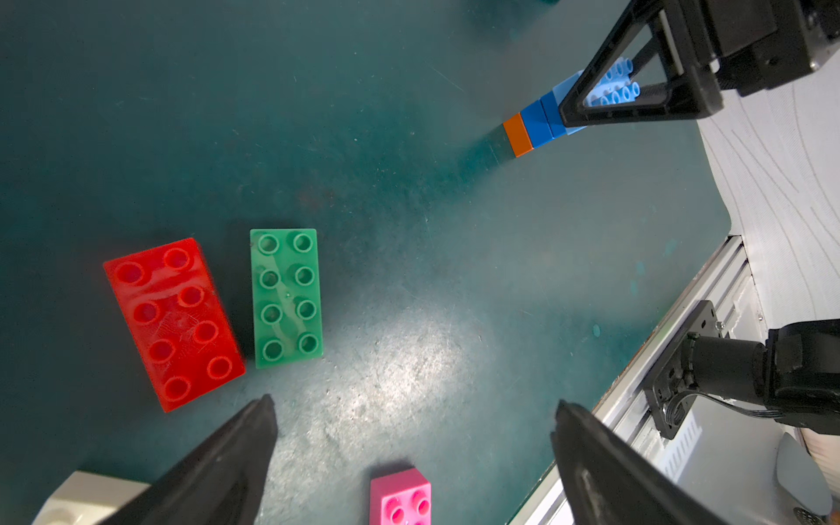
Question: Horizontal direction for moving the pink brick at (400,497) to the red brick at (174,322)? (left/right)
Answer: left

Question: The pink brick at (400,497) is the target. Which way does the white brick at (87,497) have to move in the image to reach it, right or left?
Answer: right

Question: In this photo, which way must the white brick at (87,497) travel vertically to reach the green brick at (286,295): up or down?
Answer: up

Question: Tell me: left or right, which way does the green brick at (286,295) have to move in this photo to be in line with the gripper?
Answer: right

